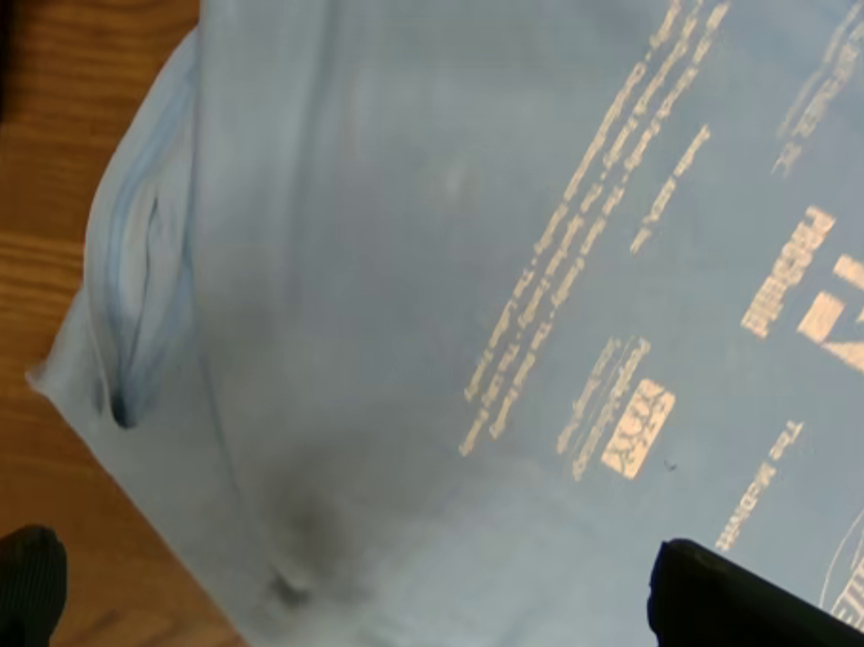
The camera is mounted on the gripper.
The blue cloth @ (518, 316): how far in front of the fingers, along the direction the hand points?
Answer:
16.8 centimetres more.
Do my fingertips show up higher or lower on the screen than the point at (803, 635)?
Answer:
In the frame, the fingertips appear higher than the point at (803, 635).
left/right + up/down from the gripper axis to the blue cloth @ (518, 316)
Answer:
Move 6.6 centimetres right and 3.2 centimetres down.
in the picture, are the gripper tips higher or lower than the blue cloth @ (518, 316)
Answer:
The gripper tips are lower in the picture.
